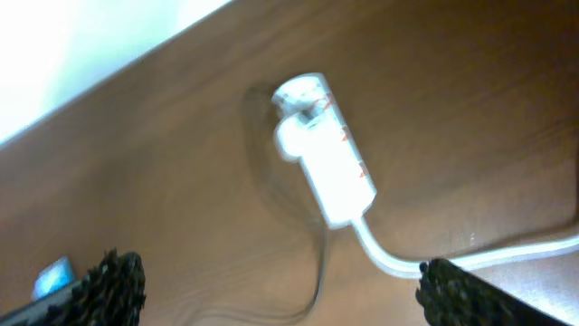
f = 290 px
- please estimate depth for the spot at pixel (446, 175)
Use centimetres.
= 38.0
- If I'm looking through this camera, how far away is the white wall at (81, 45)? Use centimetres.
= 44.0
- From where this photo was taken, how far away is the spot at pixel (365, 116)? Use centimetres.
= 41.4
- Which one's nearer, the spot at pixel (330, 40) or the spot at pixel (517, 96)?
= spot at pixel (517, 96)
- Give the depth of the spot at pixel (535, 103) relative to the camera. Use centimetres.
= 36.6
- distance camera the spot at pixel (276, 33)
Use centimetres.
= 46.3
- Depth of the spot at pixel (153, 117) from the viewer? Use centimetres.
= 49.9
